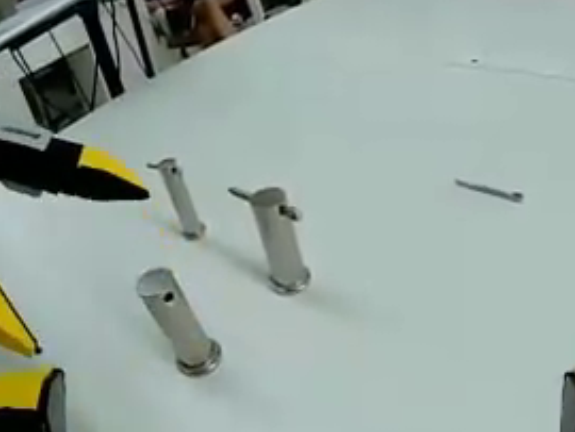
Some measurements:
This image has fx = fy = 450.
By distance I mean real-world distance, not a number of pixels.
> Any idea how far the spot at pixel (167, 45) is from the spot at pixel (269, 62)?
Approximately 196.4 cm
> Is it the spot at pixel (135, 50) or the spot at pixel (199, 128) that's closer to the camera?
The spot at pixel (199, 128)
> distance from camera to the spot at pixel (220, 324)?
Approximately 25.9 cm
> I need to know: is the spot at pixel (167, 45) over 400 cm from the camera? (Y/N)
N
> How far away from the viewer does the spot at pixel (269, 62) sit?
Approximately 63.3 cm
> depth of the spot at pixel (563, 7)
Approximately 66.1 cm
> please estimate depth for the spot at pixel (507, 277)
Approximately 24.0 cm
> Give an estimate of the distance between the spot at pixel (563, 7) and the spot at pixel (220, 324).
Approximately 81.6 cm
